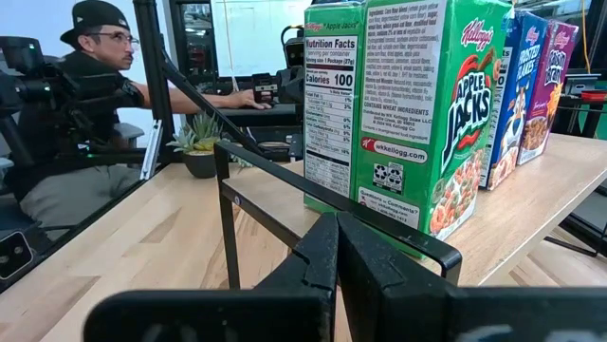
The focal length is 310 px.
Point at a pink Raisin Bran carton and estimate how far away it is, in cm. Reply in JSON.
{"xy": [560, 43], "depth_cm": 26.4}
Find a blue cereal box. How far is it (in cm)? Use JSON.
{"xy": [527, 27], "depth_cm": 20.2}
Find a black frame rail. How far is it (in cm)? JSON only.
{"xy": [408, 236], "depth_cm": 11.6}
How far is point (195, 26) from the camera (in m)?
3.463
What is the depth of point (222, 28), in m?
3.331
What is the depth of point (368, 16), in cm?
13.8
